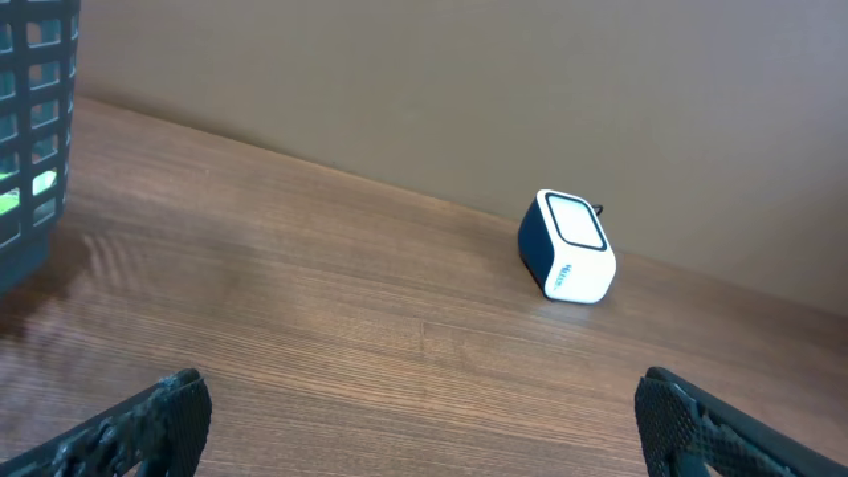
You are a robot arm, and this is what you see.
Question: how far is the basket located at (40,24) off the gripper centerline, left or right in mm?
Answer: Around 206 mm to the left.

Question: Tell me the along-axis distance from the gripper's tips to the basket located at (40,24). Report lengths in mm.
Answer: Estimated 185 mm.

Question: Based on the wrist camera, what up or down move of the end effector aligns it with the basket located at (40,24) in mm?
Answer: Estimate: 75 mm up.

